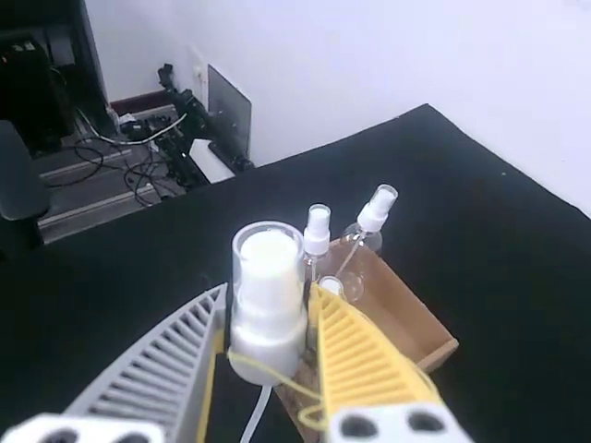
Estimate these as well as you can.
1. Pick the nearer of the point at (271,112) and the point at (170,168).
point at (271,112)
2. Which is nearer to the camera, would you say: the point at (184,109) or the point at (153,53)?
point at (184,109)
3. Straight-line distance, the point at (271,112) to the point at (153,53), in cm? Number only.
89
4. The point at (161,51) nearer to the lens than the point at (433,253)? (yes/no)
No
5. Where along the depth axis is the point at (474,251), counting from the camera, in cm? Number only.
50
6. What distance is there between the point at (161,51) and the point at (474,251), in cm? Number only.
147
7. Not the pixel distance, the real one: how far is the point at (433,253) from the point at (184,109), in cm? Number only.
113
